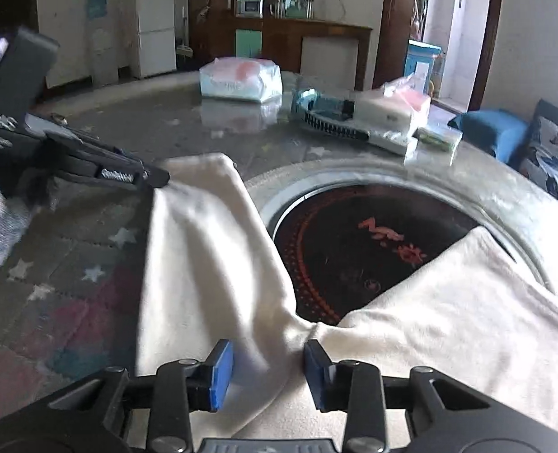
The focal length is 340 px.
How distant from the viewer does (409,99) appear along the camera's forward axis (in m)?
0.46

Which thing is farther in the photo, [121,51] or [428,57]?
[121,51]

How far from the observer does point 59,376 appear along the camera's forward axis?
152 millimetres

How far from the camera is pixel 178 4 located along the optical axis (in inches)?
149.55

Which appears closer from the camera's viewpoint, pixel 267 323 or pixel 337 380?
pixel 337 380

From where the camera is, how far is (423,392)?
7.0 centimetres

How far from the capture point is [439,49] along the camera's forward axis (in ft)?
9.63

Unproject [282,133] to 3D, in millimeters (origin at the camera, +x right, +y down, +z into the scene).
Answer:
(5, -125, 440)

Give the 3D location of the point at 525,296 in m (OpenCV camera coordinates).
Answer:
(0.212, 0.052, 0.227)

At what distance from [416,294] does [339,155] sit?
22.5 cm

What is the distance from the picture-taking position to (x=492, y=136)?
1.12 meters

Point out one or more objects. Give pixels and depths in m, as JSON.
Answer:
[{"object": "dark round hob", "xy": [358, 243], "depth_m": 0.272}, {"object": "cream garment", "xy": [471, 329], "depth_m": 0.199}]

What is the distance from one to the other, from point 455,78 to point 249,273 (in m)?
4.78

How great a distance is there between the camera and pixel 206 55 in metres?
4.12

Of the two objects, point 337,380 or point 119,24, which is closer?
point 337,380

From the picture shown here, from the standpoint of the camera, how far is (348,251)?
0.26m

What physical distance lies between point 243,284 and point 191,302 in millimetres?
36

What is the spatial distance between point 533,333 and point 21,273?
412 mm
